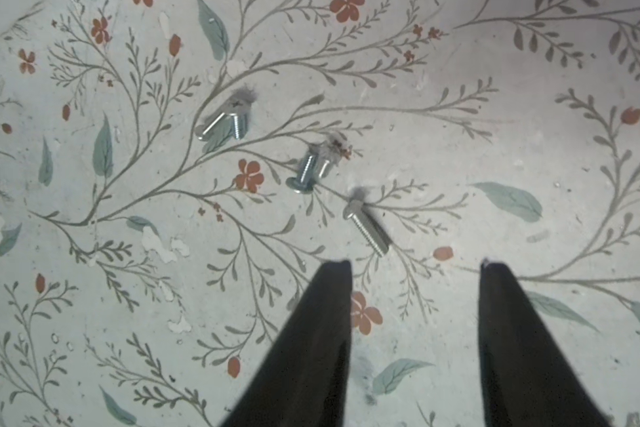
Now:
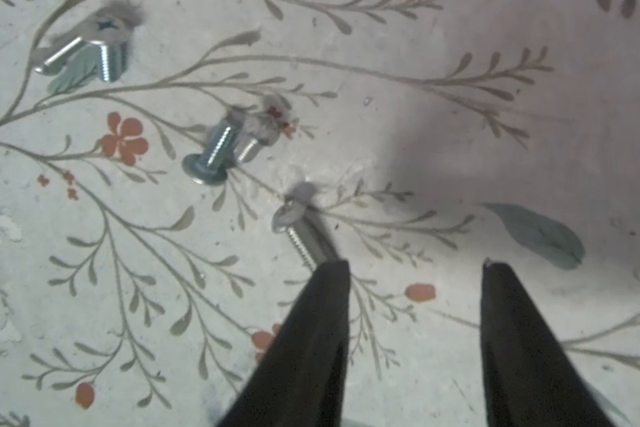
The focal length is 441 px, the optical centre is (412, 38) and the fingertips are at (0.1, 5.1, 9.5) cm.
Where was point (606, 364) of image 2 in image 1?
[573, 289]
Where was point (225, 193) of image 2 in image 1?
[312, 202]
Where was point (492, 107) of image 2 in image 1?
[466, 119]
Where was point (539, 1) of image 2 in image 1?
[481, 50]
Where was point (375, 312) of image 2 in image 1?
[416, 273]
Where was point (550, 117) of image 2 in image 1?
[502, 120]
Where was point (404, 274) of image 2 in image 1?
[431, 241]
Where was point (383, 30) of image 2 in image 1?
[394, 82]
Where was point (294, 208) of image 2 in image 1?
[356, 206]
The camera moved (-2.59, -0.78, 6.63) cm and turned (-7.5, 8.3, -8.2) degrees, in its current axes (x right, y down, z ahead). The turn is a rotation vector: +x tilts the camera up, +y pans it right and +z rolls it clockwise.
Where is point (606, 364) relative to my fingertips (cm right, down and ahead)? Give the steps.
Match in image 1: (573, 289)
Lens distortion: small
Corrected for the turn = (573, 289) rotated by (7.5, -8.3, 8.2) degrees = (467, 224)
Shift in y = 224 − 364 = -140 px
Pixels from centre = 224 − 38 = 186 px
Depth = (focal length × move down − pixels from centre × move ahead) ÷ shift = (441 × (-0.78) − 186 × 6.63) ÷ (-140) = (-343.98 − 1233.18) ÷ (-140) = -1577.16 ÷ (-140) = 11.3 cm
Right of the camera ≈ 4.9 cm
Down from the camera ≈ 7.8 cm
Offset = (right, down, depth) − fingertips = (4.9, 7.8, 11.3) − (0.1, 5.1, 9.5) = (4.8, 2.7, 1.8) cm
Would the fingertips close on that exact spot? no
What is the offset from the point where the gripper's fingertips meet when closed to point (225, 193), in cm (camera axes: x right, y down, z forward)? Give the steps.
Match in image 1: (312, 202)
Lens distortion: small, but non-square pixels can throw off triangulation
Depth ≈ 12.4 cm
Right of the camera ≈ -5.3 cm
Down from the camera ≈ 4.1 cm
Offset = (right, down, depth) − fingertips = (-5.3, 4.1, 12.4) − (0.1, 5.1, 9.5) = (-5.4, -1.0, 2.9) cm
Would the fingertips close on that exact spot? no
